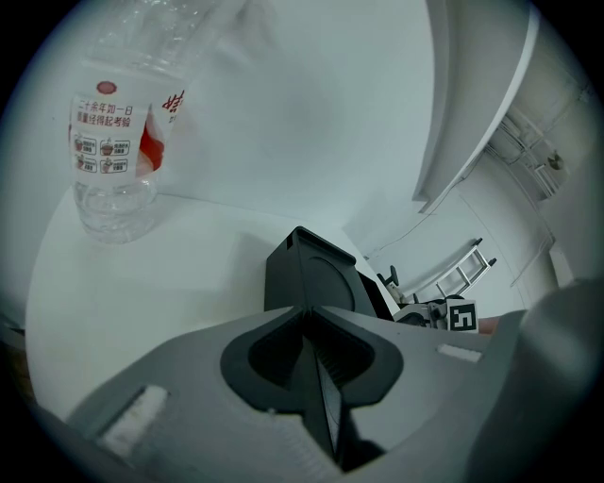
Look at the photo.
What distance separates the spot at (x=295, y=159) from the camera?
Answer: about 22.6 cm
What distance separates the spot at (x=295, y=183) from the camera?
Answer: about 27.4 cm
What distance separates the spot at (x=185, y=153) from the camera?
Answer: about 12.3 cm
What distance separates the spot at (x=254, y=180) from the camera?
Answer: about 21.7 cm
